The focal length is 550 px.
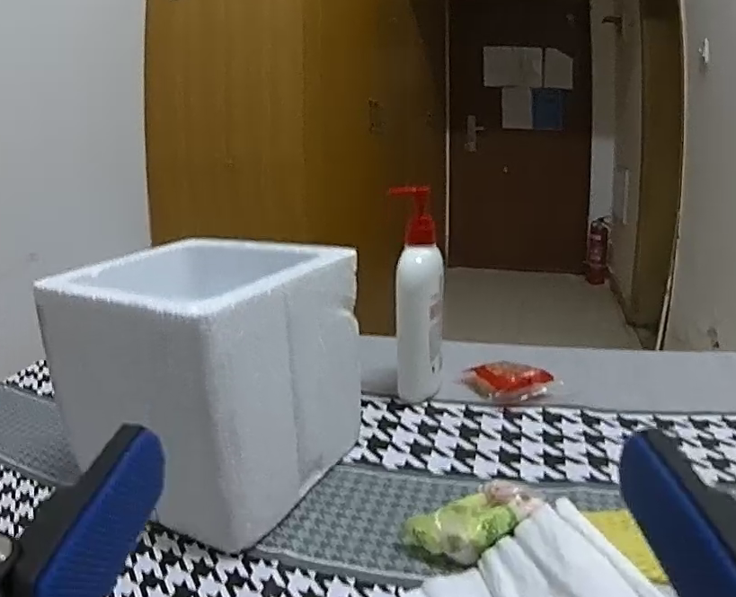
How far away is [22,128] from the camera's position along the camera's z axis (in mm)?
1185

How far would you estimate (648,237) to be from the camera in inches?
102.74

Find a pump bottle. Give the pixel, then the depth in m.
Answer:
[419, 317], 0.492 m

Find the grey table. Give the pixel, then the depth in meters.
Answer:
(615,371), 0.556 meters

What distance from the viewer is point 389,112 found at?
2385 millimetres

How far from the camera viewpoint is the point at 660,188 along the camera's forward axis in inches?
98.81

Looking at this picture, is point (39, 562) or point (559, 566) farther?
point (559, 566)

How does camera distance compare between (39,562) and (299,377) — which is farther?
(299,377)

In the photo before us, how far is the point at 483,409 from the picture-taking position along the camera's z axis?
1.636ft

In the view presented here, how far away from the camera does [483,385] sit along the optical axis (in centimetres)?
52.7

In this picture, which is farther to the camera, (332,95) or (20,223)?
(332,95)

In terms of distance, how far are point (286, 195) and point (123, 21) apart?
79.9cm

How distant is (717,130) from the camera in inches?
56.06

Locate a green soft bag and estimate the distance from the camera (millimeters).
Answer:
(462, 528), 299 millimeters

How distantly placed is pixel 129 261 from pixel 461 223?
12.270ft

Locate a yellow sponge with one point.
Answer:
(633, 546)

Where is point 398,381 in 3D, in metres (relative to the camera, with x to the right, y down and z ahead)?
(0.029, 0.078, 0.518)

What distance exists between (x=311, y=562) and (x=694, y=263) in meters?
1.875

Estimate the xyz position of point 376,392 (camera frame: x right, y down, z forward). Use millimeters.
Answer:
(9, 93, 540)

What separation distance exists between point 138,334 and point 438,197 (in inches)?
137.89

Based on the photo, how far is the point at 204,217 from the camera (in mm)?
1708

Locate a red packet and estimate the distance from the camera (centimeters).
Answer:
[507, 381], 50.4 centimeters
